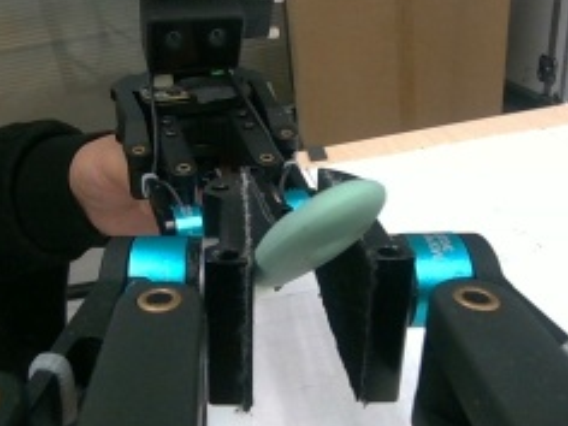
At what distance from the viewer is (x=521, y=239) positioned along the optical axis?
40.0cm

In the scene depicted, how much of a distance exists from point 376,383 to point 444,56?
2141 millimetres

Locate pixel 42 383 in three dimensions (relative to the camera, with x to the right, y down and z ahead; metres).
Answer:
(-0.030, 0.021, 0.062)

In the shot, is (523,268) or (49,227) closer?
(49,227)

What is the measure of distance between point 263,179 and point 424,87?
203.4cm

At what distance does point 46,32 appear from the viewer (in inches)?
91.58

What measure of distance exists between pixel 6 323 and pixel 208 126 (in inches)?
12.51

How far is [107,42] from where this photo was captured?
242.3 cm

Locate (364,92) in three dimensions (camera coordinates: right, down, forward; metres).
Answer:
(0.307, -0.470, 2.065)

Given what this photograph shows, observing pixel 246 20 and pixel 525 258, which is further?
pixel 525 258

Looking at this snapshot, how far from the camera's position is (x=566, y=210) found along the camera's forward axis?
429 millimetres

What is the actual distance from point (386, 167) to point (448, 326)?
47.6cm

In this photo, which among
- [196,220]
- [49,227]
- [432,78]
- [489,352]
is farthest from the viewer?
[432,78]

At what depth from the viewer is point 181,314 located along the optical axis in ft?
0.217

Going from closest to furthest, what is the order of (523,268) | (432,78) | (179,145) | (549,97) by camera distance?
(179,145), (523,268), (432,78), (549,97)

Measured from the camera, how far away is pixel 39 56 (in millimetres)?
2366

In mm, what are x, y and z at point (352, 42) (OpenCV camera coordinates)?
(250, -638, 1964)

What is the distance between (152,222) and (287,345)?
0.369 feet

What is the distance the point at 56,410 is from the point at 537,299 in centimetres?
33.5

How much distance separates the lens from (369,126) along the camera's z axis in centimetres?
213.4

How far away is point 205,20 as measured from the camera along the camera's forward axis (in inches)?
8.07

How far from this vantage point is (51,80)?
243.3 cm

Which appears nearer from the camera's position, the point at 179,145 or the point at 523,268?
the point at 179,145
